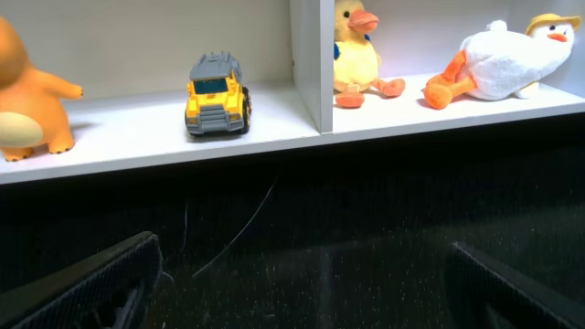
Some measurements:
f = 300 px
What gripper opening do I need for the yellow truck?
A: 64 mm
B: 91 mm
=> A: 64 mm
